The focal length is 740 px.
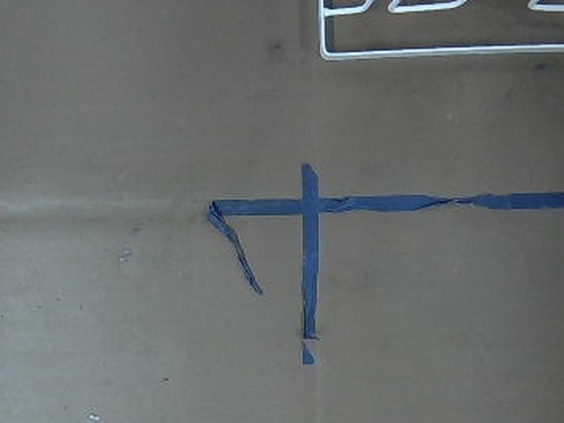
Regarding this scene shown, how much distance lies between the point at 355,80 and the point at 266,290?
0.142 metres

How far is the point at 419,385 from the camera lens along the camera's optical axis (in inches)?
18.65

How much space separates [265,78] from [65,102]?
0.410ft

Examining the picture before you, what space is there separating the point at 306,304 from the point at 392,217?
77 millimetres

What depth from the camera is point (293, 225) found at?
1.532 ft

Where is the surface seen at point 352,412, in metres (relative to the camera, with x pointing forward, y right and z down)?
(0.472, 0.046, 0.130)

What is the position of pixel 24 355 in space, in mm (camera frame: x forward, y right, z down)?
(460, -165, 92)

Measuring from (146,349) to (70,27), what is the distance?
8.13 inches

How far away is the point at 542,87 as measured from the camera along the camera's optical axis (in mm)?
473

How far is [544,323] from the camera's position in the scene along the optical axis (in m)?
0.477

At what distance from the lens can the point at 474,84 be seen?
47.1 centimetres

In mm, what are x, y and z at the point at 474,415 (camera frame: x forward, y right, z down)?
(476, 124, 132)

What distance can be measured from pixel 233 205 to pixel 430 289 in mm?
136

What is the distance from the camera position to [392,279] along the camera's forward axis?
47.1 cm

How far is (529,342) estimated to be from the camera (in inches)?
18.76

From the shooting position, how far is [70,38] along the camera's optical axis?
0.457m

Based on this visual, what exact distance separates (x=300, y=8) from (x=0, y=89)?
192mm

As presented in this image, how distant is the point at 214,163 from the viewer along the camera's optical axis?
46.4 centimetres
